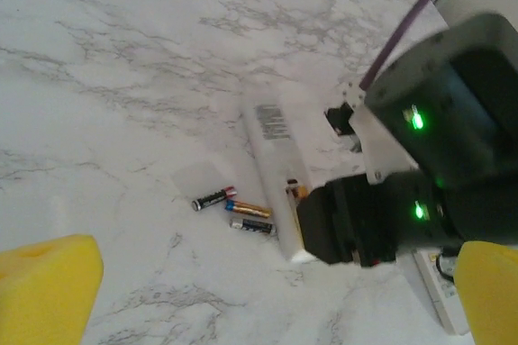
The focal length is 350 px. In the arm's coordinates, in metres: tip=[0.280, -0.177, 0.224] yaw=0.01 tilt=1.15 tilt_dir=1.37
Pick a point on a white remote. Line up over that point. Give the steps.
White remote: pixel (441, 288)
Where the gripper would land: (157, 331)
Offset right in the image ≈ 0.278 m
Offset up in the image ≈ 0.053 m
Image right, in the arm's axes = (cos(yaw), sin(yaw)) = (cos(0.01), sin(0.01)) = (1.000, 0.010)
Image up, in the arm's axes = (-sin(yaw), cos(yaw)) = (-0.010, 1.000)
Move = offset right × image right + offset up × image up = 0.278 × (1.000, 0.010) + 0.053 × (-0.010, 1.000) = (0.277, 0.056) m
Target = tip + move = (0.280, -0.177) + (0.277, 0.056) = (0.557, -0.121) m
Length of the move = √(0.277² + 0.056²) = 0.283 m
Lined up before moving (within 0.02 m)? 0.283 ≥ 0.02, so no
